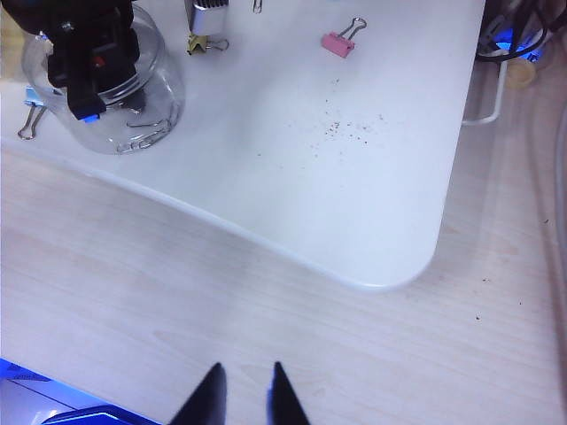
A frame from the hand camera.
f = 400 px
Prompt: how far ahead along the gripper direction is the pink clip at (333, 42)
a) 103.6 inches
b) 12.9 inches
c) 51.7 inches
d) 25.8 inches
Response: b) 12.9 inches

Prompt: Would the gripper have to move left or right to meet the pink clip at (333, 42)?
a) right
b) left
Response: a) right

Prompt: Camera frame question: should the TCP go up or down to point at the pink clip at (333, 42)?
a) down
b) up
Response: b) up

